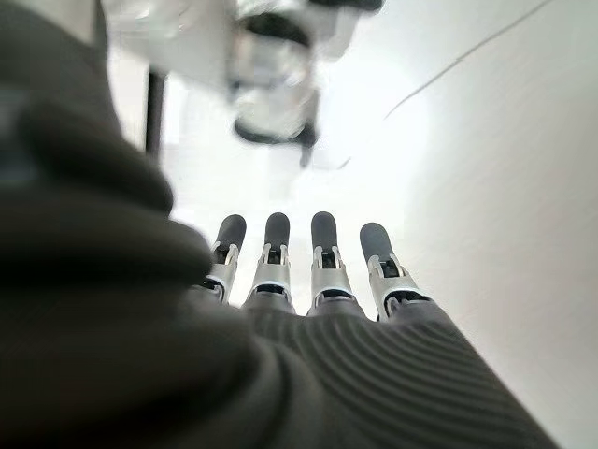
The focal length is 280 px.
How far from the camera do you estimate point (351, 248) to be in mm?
572

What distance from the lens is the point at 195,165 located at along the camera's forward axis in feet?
2.062

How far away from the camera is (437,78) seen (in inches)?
19.51

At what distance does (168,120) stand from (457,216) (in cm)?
62.5

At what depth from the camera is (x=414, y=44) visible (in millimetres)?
497

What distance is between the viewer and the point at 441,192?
0.519 metres

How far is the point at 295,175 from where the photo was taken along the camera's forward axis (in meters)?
0.580

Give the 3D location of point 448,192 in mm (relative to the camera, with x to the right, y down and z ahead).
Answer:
(321, -65, 517)

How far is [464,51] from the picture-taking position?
1.577 ft

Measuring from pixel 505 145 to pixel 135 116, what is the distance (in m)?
0.692

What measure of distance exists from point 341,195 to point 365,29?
304 millimetres

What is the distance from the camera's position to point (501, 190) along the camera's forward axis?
49.7 centimetres

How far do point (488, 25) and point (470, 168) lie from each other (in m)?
0.242

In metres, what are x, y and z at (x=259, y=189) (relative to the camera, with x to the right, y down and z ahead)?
(-0.034, -0.082, 0.605)

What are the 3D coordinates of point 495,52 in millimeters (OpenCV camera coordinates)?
(378, -299, 470)

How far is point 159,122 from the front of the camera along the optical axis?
0.624 metres

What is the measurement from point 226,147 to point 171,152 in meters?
0.133

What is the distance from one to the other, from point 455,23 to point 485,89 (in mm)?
125
